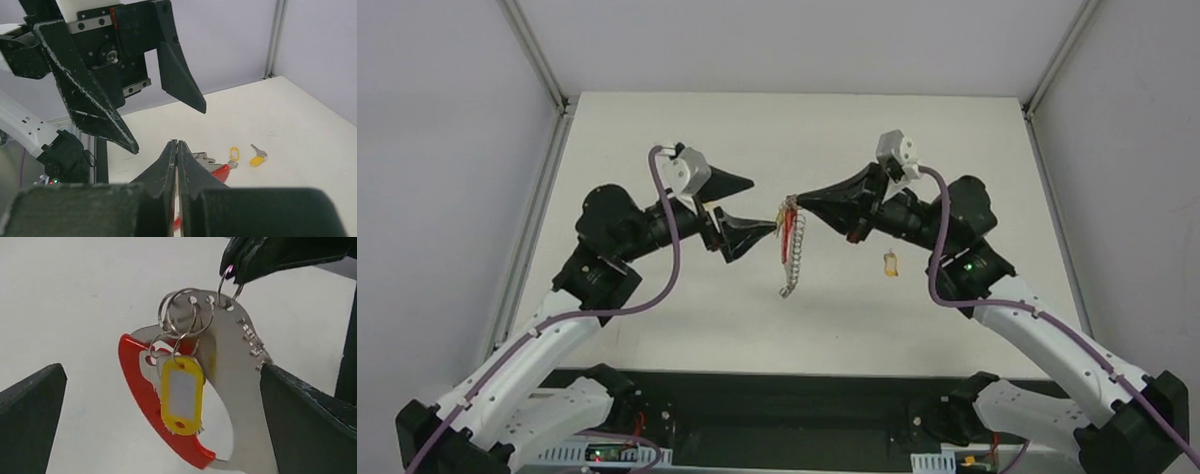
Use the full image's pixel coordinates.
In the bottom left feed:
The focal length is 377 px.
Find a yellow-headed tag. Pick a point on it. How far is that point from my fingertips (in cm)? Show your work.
Where the fingertips would meet: at (160, 373), depth ≈ 14.9 cm
Yellow-headed tag: at (182, 396), depth ≈ 19.7 cm
Forward = object depth - fingertip depth = 19.7 - 14.9 = 4.8 cm
Right of the fingertips ≈ 1.1 cm
Down from the fingertips ≈ 1.8 cm
Total distance = √(forward² + right² + down²) = √(4.8² + 1.1² + 1.8²) = 5.2 cm
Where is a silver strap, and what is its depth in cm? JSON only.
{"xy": [234, 391], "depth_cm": 18.9}
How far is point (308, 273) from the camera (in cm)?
73.1
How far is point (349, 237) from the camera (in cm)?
19.2
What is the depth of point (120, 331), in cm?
59.8
